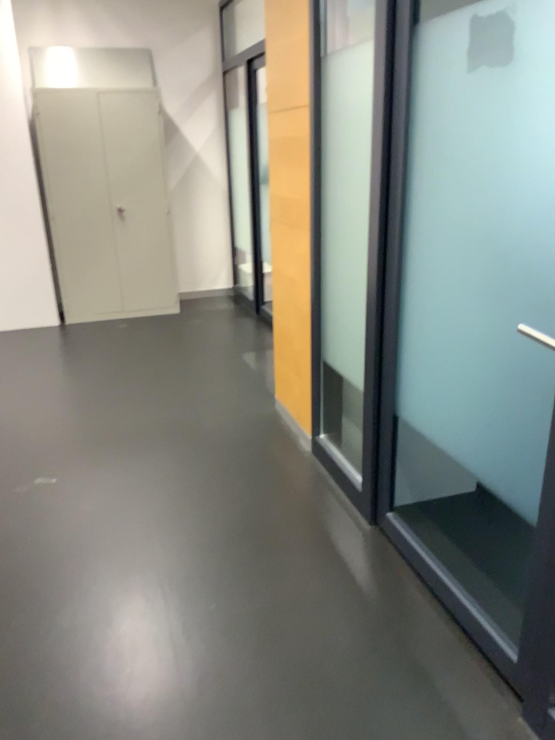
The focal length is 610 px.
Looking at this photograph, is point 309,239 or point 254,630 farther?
point 309,239

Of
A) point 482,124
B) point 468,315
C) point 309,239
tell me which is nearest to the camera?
point 482,124

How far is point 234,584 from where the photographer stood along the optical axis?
6.89 feet

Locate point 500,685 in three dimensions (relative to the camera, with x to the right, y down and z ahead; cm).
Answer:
(62, 89, 168)

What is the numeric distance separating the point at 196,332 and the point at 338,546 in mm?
2936

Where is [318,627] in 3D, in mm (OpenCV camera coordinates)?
(130, 830, 1900)

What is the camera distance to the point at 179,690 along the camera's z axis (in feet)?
5.52

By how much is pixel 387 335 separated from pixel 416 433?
577 mm

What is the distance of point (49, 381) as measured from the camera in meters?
3.96

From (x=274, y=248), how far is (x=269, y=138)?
54 cm

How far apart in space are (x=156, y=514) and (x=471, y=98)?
6.24ft

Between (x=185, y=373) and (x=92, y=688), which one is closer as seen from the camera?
(x=92, y=688)

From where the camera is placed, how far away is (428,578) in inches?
79.4

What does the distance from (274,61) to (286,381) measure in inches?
61.4

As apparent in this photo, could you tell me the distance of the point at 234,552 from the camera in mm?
2271

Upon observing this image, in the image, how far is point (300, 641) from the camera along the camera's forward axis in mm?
1844

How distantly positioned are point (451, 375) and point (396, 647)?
0.83 m

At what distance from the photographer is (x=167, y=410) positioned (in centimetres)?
350

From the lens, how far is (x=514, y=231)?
1436 millimetres

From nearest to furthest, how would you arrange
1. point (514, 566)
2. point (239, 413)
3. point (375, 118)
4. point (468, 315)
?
point (468, 315)
point (375, 118)
point (514, 566)
point (239, 413)

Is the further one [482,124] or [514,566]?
[514,566]

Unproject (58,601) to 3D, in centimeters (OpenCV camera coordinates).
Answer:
(-73, 80, 204)

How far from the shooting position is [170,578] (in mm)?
2137
